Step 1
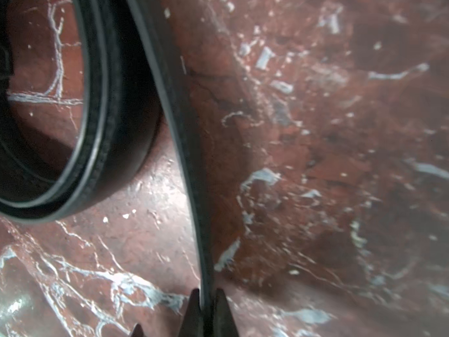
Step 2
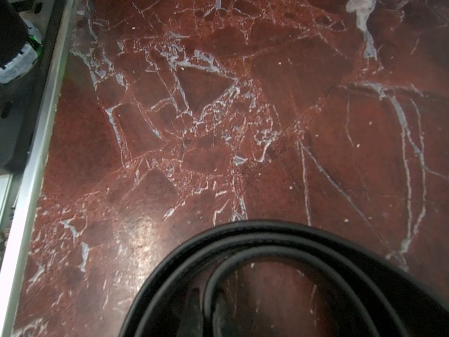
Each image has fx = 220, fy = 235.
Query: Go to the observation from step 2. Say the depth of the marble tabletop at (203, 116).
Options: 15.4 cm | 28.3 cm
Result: 15.4 cm
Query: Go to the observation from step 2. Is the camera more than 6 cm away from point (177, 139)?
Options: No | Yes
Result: Yes
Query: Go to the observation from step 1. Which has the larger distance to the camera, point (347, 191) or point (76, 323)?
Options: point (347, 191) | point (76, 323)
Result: point (76, 323)
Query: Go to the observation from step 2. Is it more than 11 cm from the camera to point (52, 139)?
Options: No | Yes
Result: Yes
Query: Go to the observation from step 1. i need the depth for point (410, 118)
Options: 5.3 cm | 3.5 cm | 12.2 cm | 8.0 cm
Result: 8.0 cm
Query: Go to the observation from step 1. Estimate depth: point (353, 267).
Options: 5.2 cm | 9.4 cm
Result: 9.4 cm
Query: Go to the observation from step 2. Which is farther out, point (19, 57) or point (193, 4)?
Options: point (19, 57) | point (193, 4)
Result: point (193, 4)
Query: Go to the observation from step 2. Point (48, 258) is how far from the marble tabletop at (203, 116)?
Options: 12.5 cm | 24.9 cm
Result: 12.5 cm
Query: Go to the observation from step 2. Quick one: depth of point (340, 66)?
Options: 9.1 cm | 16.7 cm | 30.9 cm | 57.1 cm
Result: 16.7 cm
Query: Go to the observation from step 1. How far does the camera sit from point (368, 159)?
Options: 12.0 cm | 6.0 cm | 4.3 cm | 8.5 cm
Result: 8.5 cm
